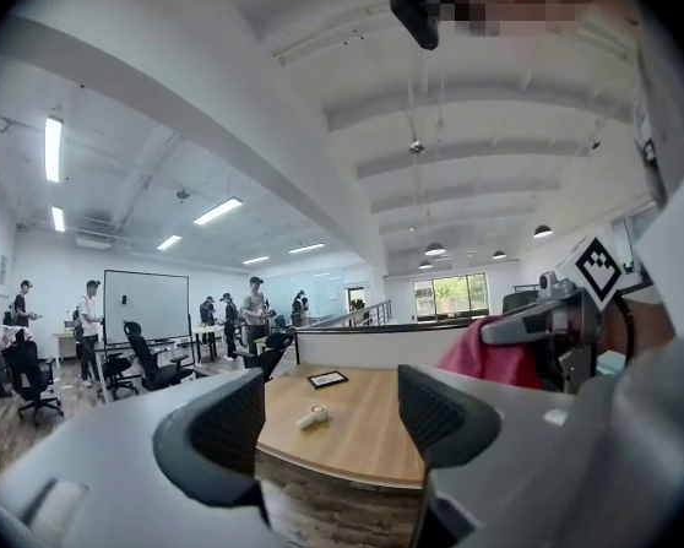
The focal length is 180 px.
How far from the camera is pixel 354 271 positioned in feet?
20.006

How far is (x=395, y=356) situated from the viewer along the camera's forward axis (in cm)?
111.0

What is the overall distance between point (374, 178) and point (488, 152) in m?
2.539

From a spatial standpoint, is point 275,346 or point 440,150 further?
point 440,150

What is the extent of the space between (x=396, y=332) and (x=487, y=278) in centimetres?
661.2

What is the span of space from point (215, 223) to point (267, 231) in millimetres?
1708

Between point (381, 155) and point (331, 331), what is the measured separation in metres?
3.504

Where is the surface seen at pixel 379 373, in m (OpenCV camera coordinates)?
(0.237, 0.620, 1.054)

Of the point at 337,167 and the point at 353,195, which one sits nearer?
the point at 337,167

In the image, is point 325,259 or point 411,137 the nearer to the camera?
point 411,137

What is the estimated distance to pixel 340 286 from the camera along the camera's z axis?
19.933ft

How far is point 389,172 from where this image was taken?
3.566 meters

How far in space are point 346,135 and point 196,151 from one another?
2467 millimetres

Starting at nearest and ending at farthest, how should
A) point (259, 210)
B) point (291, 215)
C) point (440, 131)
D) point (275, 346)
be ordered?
point (275, 346), point (440, 131), point (259, 210), point (291, 215)

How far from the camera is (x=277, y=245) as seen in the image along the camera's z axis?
6.667 meters

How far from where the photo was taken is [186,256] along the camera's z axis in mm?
4919

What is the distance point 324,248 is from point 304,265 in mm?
927

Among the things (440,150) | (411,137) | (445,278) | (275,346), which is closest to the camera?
(275,346)

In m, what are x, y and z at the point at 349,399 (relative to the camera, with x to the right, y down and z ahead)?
(0.041, 0.597, 0.775)

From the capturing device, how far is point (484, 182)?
403.8 cm

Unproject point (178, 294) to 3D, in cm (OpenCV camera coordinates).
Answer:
(-242.8, 28.9, 218.1)

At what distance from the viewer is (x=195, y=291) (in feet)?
16.384

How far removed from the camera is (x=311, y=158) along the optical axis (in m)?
1.811
